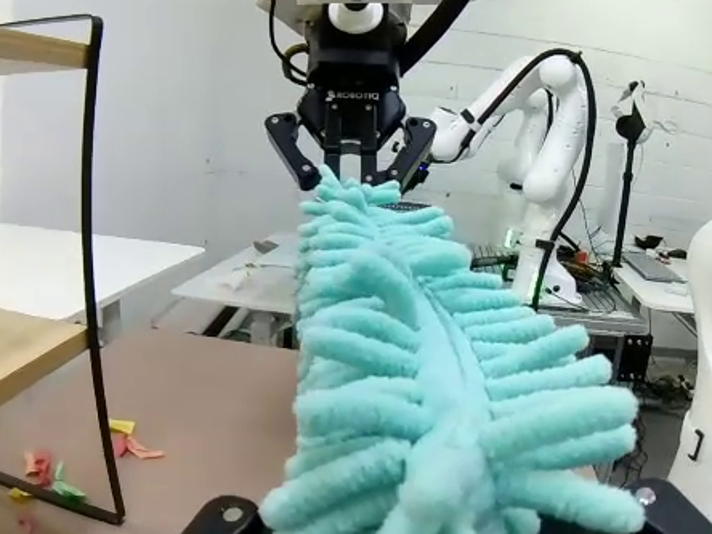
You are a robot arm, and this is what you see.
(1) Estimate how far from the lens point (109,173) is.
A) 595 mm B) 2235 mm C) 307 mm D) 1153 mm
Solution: B
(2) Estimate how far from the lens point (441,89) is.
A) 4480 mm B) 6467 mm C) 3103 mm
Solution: C
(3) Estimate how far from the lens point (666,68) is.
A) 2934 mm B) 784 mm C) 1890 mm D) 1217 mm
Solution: A
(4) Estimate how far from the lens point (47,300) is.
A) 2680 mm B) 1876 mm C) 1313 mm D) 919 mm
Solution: D
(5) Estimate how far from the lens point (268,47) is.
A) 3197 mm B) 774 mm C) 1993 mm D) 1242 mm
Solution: A
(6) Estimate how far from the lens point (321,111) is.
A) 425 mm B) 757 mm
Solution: A
